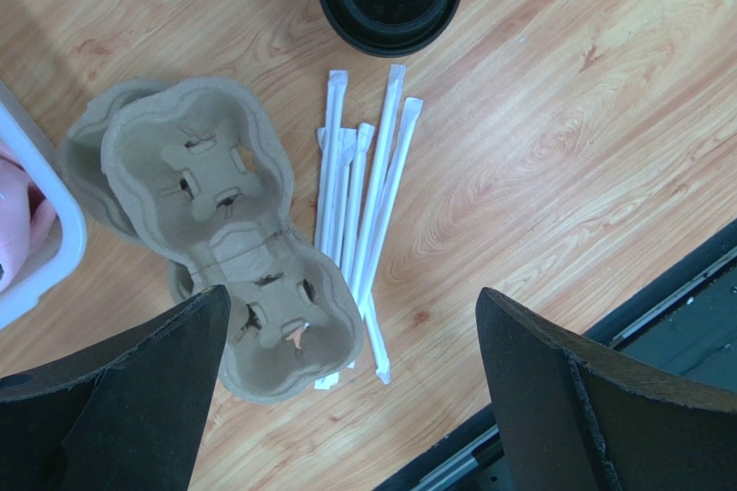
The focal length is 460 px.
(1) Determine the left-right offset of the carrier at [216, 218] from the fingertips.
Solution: left by 95 mm
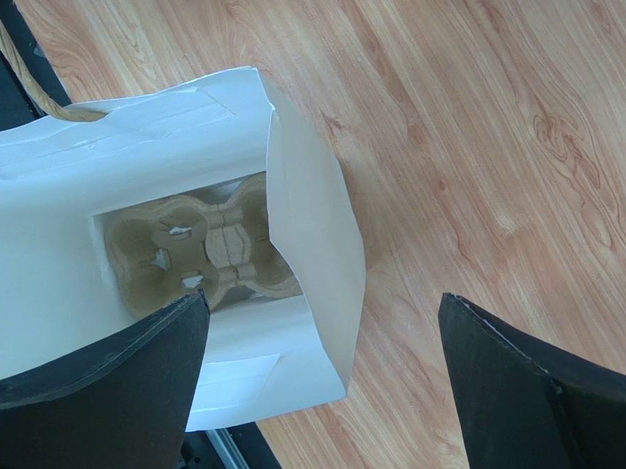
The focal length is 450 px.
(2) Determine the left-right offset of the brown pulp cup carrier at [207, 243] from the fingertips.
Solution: left by 104 mm
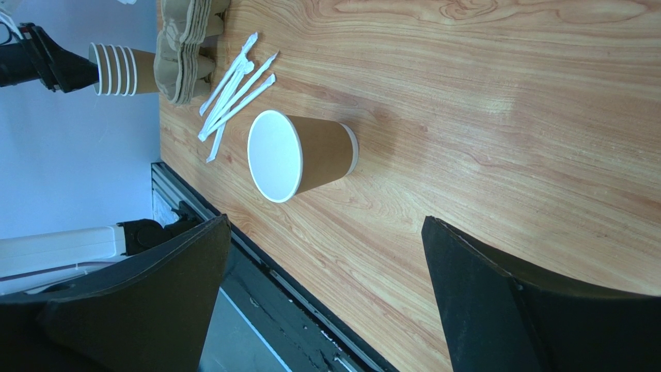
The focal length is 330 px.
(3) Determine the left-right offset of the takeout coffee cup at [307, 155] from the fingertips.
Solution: left by 17 mm
